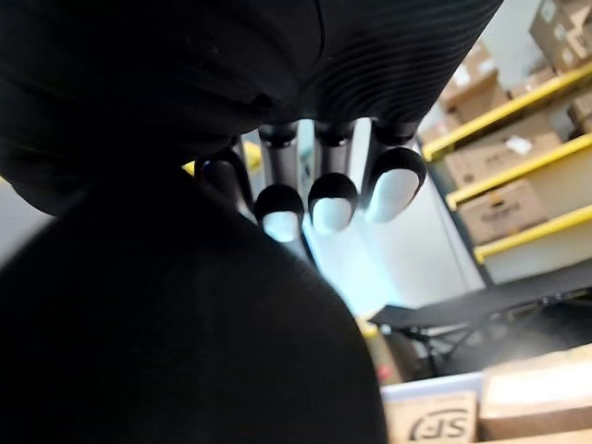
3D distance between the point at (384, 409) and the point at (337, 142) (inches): 3.6
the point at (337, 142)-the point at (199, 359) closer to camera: point at (199, 359)
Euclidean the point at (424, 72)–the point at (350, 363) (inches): 3.3
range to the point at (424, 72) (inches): 2.9
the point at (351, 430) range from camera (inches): 2.9
